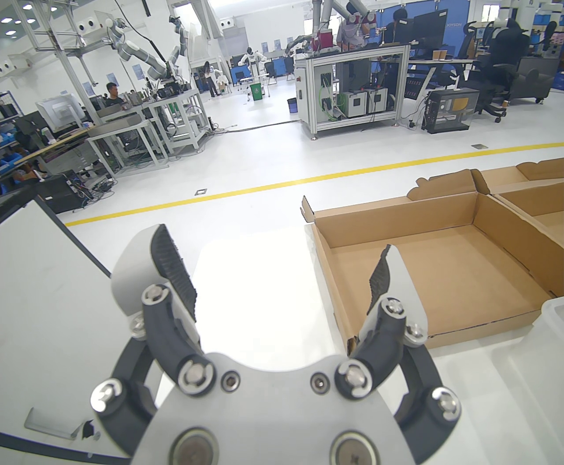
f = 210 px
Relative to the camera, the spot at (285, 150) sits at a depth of 2.8 m.
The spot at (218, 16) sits 5.1 m from the camera.
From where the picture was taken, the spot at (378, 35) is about 2.6 m away.
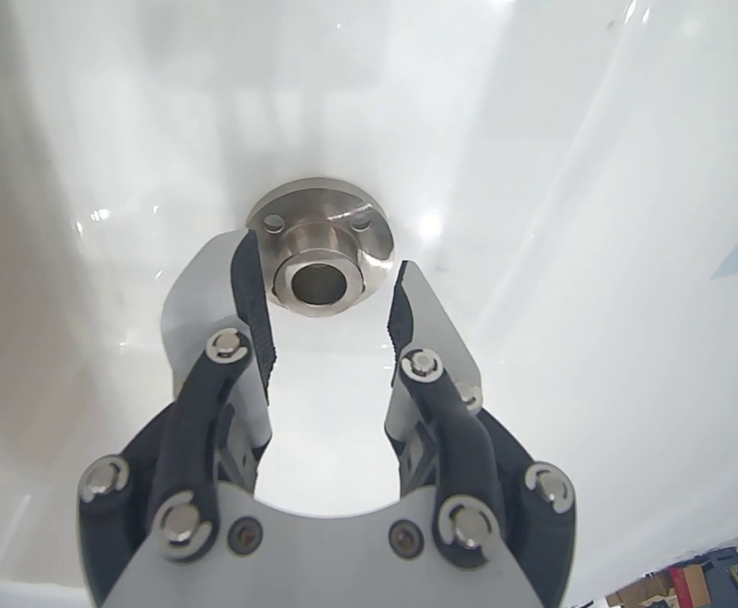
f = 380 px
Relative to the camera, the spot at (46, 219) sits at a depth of 0.1 m.
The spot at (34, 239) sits 0.1 m from the camera.
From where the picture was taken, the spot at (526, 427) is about 0.3 m away.
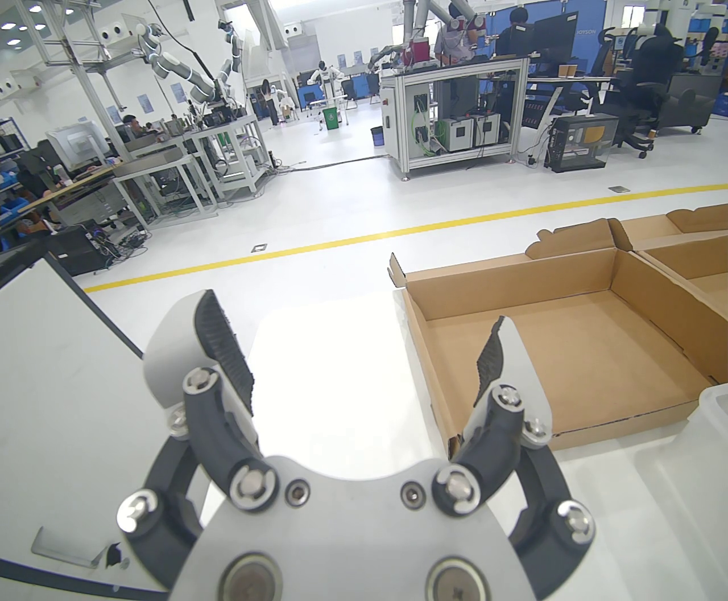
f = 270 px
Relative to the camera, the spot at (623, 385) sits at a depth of 0.3 m.
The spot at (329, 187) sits 3.1 m from the camera.
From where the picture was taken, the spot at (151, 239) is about 2.9 m away.
